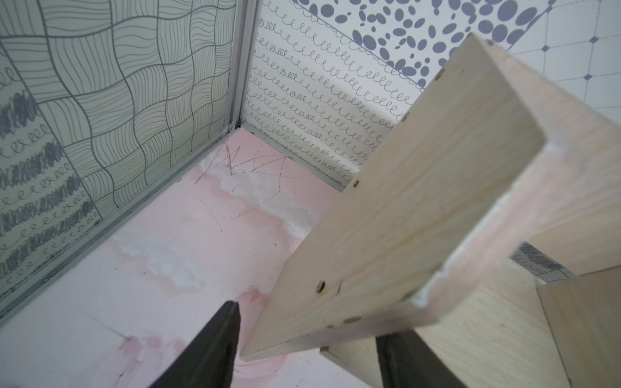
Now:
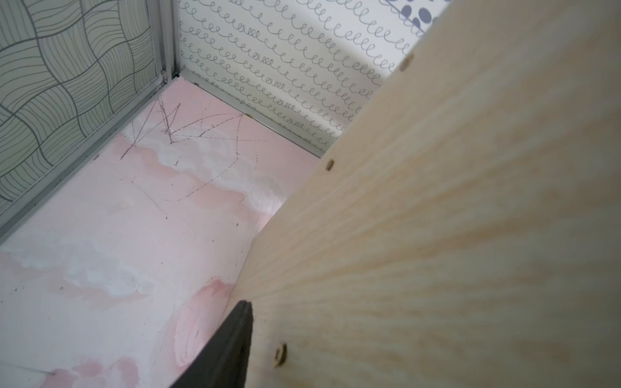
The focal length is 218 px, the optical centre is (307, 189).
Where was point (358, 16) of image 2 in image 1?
[383, 86]
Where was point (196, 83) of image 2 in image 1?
[252, 133]
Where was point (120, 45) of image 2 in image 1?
[207, 105]
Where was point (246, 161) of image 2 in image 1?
[286, 194]
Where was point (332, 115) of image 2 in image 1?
[360, 161]
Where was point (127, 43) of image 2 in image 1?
[211, 103]
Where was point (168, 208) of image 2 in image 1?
[223, 223]
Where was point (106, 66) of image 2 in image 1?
[196, 118]
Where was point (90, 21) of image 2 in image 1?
[195, 90]
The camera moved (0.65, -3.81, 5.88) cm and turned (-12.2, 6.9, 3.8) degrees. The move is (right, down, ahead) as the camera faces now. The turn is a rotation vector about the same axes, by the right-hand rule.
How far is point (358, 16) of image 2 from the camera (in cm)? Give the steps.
In image 1: (383, 86)
Lens distortion: small, but non-square pixels can throw off triangulation
Estimated depth ≈ 30.4 cm
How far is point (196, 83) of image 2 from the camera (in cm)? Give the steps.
In image 1: (252, 133)
Lens distortion: small, but non-square pixels can throw off triangulation
Estimated depth ≈ 42.8 cm
